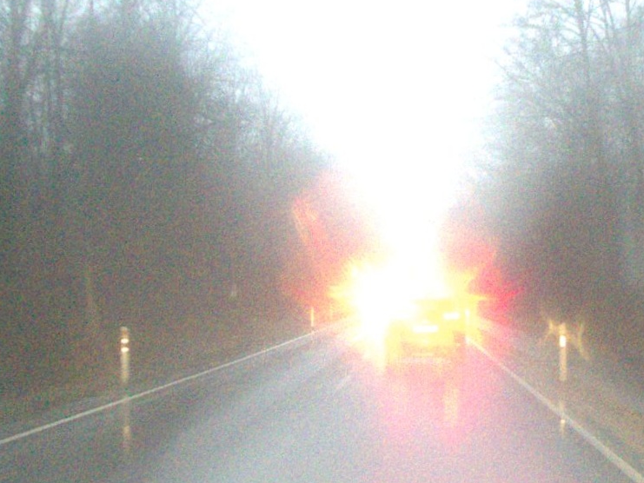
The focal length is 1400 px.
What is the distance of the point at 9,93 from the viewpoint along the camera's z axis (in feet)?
145

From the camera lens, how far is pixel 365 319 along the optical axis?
29.5 meters

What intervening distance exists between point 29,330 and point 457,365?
62.2 feet

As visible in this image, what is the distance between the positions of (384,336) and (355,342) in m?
0.61

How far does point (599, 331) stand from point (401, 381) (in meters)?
4.71

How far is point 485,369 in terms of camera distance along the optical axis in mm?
29199

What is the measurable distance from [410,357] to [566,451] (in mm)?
4248

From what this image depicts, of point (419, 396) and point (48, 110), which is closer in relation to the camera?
point (419, 396)

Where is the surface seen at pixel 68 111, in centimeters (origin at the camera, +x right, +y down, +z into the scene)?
(-627, -307, 3585)

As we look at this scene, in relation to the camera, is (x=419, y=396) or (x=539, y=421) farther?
(x=419, y=396)

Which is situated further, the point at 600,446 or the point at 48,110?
the point at 48,110

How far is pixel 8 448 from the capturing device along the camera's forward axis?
53.2 ft

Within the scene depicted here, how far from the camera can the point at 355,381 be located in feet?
95.7

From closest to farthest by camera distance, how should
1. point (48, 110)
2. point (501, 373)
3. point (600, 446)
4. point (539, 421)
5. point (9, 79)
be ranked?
point (600, 446)
point (539, 421)
point (501, 373)
point (48, 110)
point (9, 79)

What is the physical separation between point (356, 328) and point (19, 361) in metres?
12.6

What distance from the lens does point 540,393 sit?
76.6 ft

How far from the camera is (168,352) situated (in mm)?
27252

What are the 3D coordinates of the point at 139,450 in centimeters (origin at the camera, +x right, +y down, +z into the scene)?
(-345, 380, 2702)

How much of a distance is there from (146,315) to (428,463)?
6621mm

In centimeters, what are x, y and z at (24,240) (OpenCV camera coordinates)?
(-911, -1, 4435)

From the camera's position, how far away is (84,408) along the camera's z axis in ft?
66.4

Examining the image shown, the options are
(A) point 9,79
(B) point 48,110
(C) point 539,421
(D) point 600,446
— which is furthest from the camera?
(A) point 9,79

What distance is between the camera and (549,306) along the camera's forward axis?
26780mm
